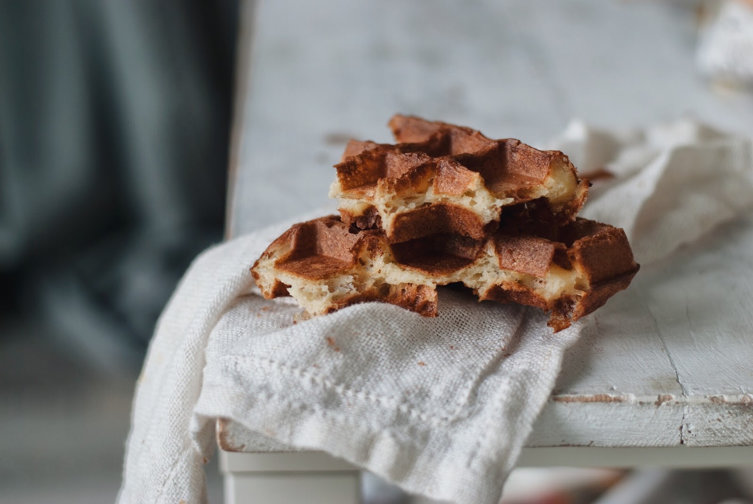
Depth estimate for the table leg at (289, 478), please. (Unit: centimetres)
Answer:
35.3 centimetres.
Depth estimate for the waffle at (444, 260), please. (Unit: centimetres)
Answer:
35.1 centimetres.
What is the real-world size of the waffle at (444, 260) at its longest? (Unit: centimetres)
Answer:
11.1 centimetres.
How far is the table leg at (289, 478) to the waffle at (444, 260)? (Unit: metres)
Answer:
0.078 metres.
